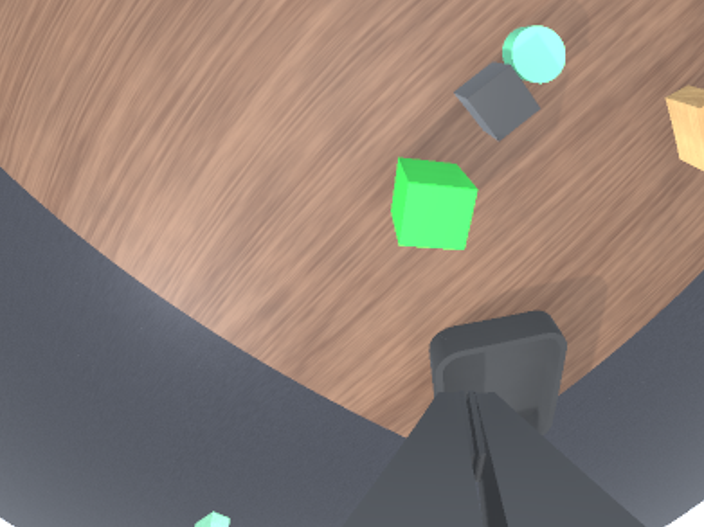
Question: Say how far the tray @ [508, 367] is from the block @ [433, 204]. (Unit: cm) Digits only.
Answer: 25.0

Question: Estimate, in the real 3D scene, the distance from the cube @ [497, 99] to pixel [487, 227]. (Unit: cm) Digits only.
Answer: 12.2

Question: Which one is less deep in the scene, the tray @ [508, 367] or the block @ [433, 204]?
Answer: block

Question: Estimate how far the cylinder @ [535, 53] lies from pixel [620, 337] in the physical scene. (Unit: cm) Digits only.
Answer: 34.7

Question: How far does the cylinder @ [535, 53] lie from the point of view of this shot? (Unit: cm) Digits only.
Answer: 24.6

